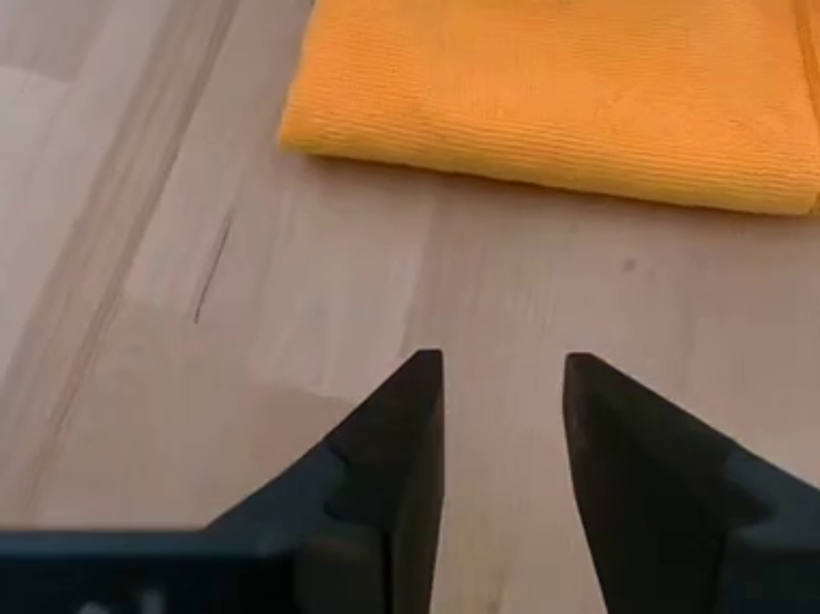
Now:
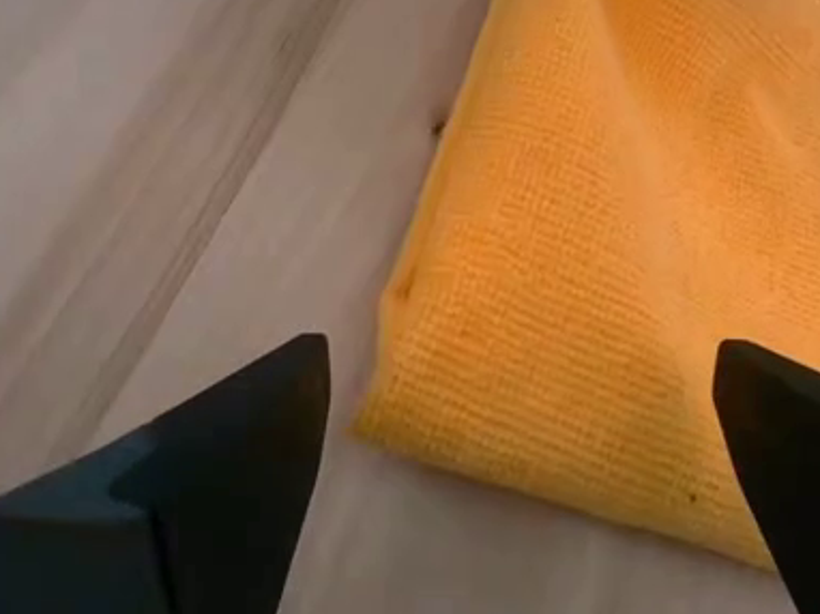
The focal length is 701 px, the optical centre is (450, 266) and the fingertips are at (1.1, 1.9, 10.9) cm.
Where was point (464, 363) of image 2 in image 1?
[323, 97]
